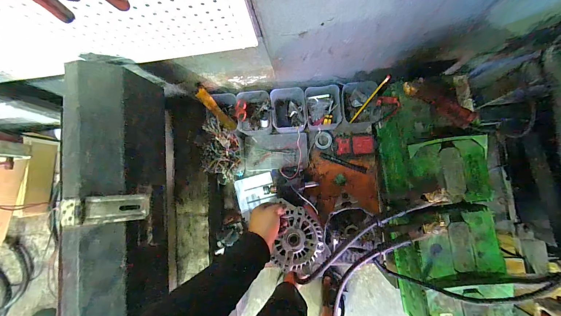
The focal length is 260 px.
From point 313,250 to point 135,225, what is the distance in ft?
1.20

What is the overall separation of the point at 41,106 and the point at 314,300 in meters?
1.12

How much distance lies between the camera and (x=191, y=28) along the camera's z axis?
0.37 meters

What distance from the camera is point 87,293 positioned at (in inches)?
14.37

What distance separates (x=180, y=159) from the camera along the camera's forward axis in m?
0.70

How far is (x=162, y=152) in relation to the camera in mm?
496

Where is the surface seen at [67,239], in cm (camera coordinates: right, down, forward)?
(-29.1, 11.1, 35.7)

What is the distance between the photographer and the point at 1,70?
447 mm

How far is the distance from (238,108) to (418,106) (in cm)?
42.5

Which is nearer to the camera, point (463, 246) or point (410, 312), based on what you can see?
point (463, 246)

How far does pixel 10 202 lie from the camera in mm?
629

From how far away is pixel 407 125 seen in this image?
58.9 centimetres

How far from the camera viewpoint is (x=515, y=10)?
435 mm

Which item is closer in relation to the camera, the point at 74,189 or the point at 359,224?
the point at 74,189

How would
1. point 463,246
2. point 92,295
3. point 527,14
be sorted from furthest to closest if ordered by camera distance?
point 463,246 → point 527,14 → point 92,295

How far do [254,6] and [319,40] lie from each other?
143mm

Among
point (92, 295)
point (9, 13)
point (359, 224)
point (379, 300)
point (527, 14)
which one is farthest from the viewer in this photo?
point (379, 300)

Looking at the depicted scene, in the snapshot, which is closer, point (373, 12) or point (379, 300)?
point (373, 12)

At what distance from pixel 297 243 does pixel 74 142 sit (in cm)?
45.2

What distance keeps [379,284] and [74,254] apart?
1.12m

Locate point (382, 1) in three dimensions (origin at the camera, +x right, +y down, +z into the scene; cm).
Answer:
(15.2, -23.3, 38.8)

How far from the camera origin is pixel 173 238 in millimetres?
675

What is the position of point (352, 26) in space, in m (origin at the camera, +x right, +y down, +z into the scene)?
(0.121, -0.221, 0.437)
